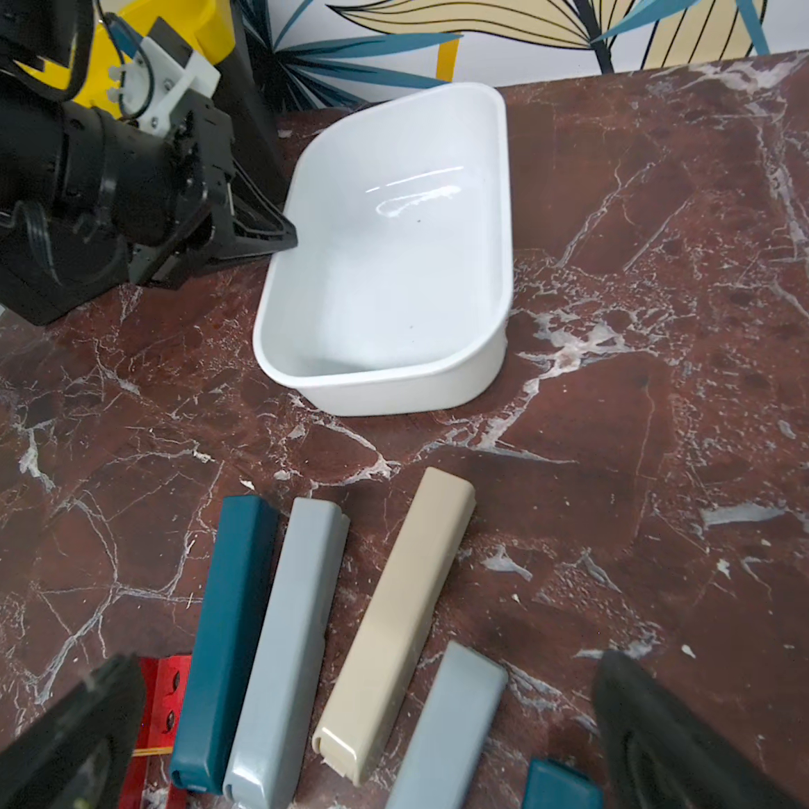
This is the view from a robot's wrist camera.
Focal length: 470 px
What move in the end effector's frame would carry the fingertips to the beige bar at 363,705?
Left 0.1 inches, down 4.9 inches and forward 3.0 inches.

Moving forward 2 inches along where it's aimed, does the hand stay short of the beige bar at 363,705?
Yes.

